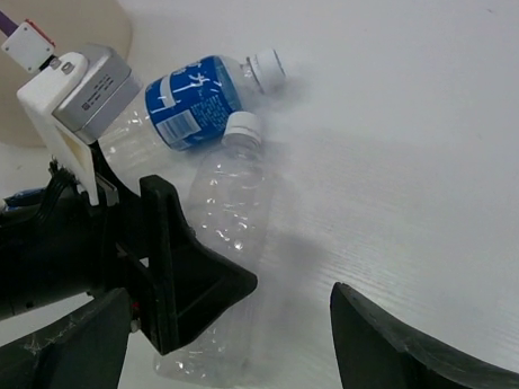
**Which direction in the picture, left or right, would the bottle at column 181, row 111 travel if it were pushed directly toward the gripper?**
right

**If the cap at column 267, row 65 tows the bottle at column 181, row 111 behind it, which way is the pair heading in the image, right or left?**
right

